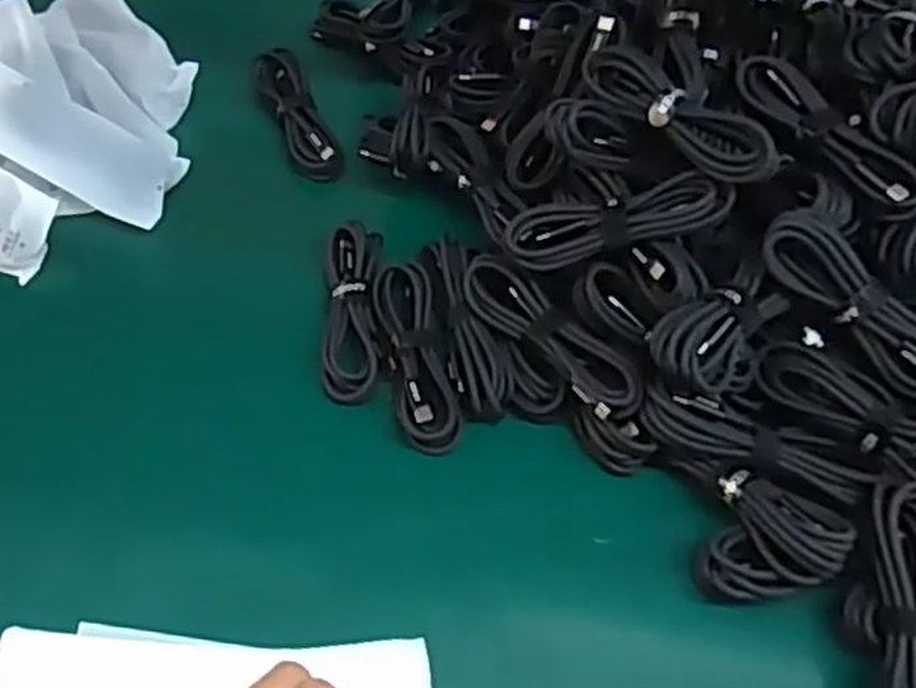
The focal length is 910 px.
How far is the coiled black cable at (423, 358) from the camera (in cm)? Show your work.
Edges: (391, 264), (437, 455)
True size ≈ 10.6 cm
Apparent size = √((437 - 391)² + (455 - 264)²) = 196 px
Depth = focal length · true size / apparent size = 910 · 10.6 / 196 = 49.2 cm
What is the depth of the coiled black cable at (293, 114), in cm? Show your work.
Edges: (265, 52), (327, 181)
True size ≈ 9.7 cm
Apparent size = √((327 - 265)² + (181 - 52)²) = 143 px
Depth = focal length · true size / apparent size = 910 · 9.7 / 143 = 61.7 cm
